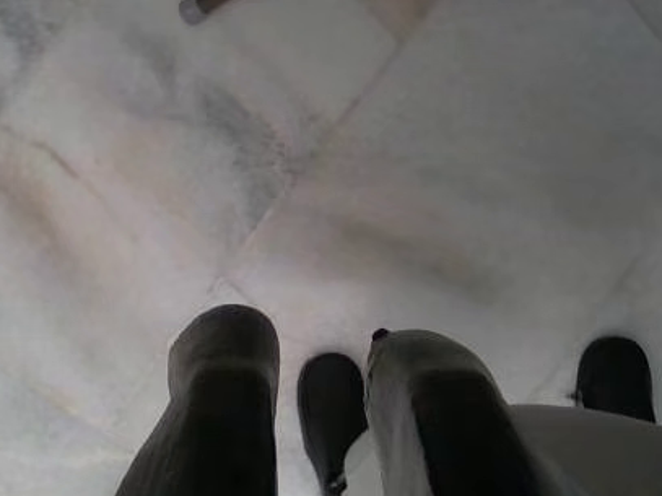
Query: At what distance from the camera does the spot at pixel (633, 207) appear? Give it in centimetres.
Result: 71.5 centimeters
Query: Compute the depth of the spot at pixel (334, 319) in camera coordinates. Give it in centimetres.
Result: 67.3 centimeters
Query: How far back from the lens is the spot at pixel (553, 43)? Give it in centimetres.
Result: 72.4 centimeters
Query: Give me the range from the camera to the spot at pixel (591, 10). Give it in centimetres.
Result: 73.3 centimeters
